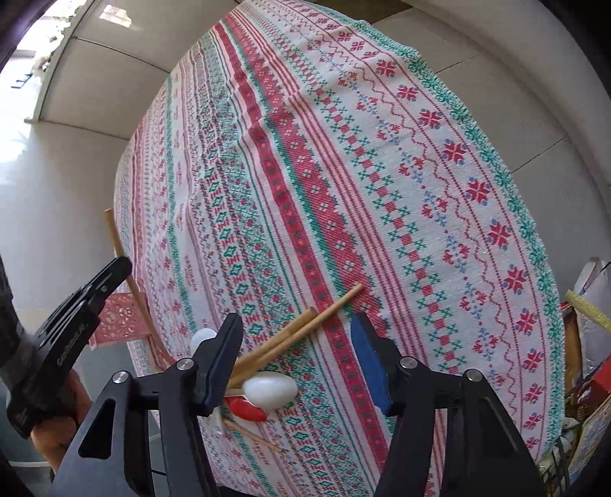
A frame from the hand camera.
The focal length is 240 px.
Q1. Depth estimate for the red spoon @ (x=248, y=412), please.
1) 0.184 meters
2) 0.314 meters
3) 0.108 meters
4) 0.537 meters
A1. 1

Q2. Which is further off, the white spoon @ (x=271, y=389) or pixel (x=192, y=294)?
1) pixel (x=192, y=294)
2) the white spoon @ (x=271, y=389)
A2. 1

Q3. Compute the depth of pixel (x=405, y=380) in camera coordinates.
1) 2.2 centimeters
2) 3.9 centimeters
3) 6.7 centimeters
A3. 3

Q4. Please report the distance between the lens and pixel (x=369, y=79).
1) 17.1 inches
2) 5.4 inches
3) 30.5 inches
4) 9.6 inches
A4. 2

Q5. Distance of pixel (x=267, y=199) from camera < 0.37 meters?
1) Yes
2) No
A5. 1

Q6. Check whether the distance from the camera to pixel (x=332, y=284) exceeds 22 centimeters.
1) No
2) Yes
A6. 1

